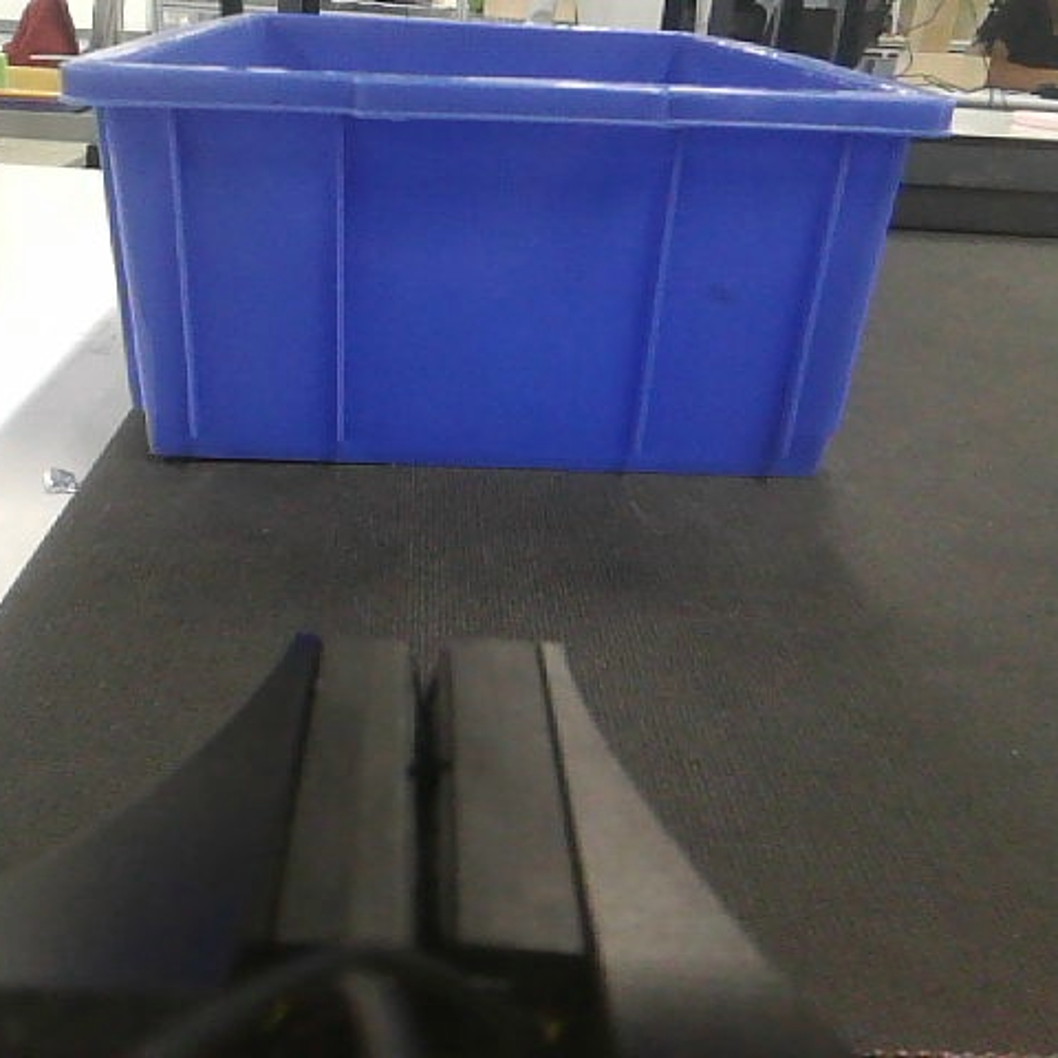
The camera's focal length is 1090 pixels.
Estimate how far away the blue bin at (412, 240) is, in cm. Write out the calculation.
True size ≈ 32.4 cm
Endpoints: (110, 231), (881, 255)
Size in the image = sqrt((881 - 110)^2 + (255 - 231)^2) = 771 px
Depth = focal length * true size / size in the image = 1090 * 32.4 / 771 = 45.8 cm
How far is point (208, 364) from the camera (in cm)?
47.9
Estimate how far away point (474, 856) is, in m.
0.080
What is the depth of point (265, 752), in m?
0.092
